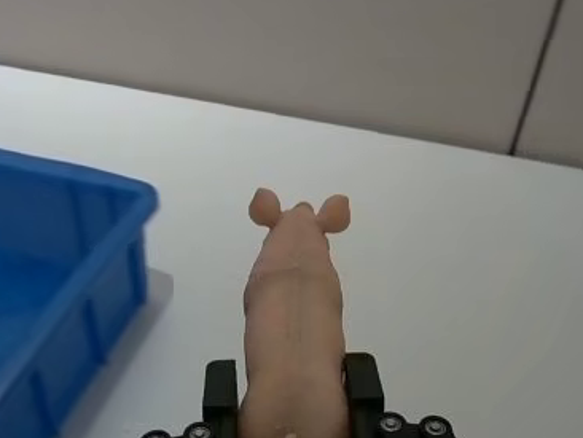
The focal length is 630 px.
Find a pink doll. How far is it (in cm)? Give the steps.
Location: (292, 305)
Opposite edges: (244, 347), (345, 348)
Apparent size = sqrt((345 - 244)^2 + (348 - 347)^2) = 101 px
Real size ≈ 2.7 cm
Distance = focal length * real size / apparent size = 630 * 2.7 / 101 = 16.8 cm
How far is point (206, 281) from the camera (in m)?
0.387
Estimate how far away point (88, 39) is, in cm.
57.4
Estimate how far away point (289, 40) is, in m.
0.527
